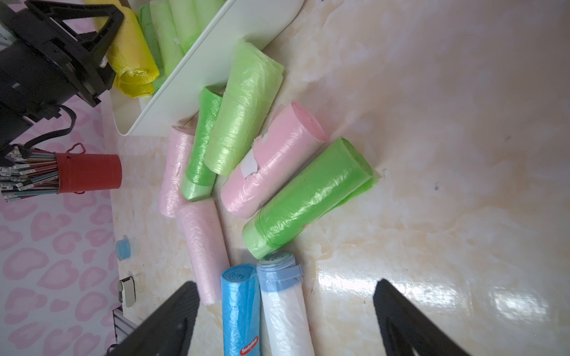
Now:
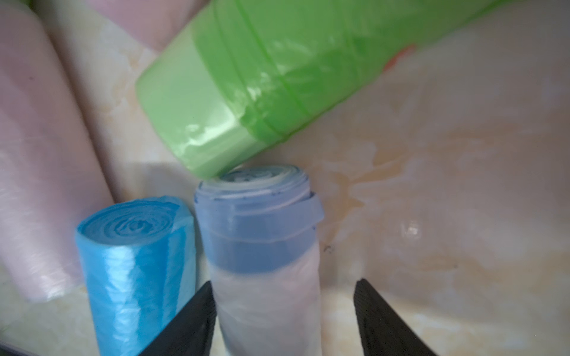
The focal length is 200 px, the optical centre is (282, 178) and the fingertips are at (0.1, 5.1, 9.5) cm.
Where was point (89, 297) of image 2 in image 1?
[222, 303]
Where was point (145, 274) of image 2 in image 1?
[241, 295]
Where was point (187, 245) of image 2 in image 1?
[255, 285]
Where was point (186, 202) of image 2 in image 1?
[256, 266]
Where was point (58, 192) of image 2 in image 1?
[215, 261]
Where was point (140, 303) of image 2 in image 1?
[239, 307]
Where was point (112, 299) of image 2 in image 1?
[230, 304]
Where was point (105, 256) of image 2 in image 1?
[229, 286]
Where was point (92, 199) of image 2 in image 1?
[224, 264]
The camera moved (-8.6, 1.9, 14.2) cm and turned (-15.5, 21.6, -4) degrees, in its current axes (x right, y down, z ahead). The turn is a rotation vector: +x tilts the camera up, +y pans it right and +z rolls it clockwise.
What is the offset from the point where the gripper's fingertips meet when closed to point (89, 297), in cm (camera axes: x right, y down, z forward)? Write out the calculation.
Same point in image 1: (222, 303)
Lens distortion: small, but non-square pixels can throw off triangulation
Depth ≈ 9.7 cm
Right of the camera ≈ -9.4 cm
Down from the camera ≈ 5.4 cm
From the fingertips = (right, down, depth) - fingertips = (-9.4, 5.4, 9.7) - (0.1, 5.1, 9.5) = (-9.5, 0.3, 0.2) cm
Is that point where the fingertips would close? no
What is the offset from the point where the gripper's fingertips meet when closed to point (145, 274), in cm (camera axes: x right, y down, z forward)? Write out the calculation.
Same point in image 1: (241, 295)
Lens distortion: small, but non-square pixels can throw off triangulation
Depth ≈ 9.1 cm
Right of the camera ≈ -6.2 cm
Down from the camera ≈ 4.1 cm
From the fingertips = (right, down, depth) - fingertips = (-6.2, 4.1, 9.1) - (0.1, 5.1, 9.5) = (-6.3, -1.0, -0.4) cm
Is that point where the fingertips would close? no
